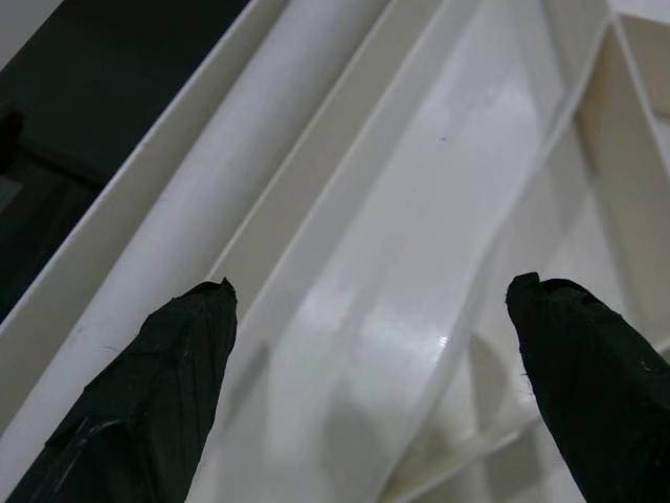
1. the spot at pixel (538, 288) vs the spot at pixel (611, 472), which is further away
The spot at pixel (538, 288)
2. dist the spot at pixel (648, 350) to the spot at pixel (141, 145)?
5.3 in
3. Estimate the real-world distance between the spot at pixel (65, 166) and the spot at pixel (386, 174).
5.7 in
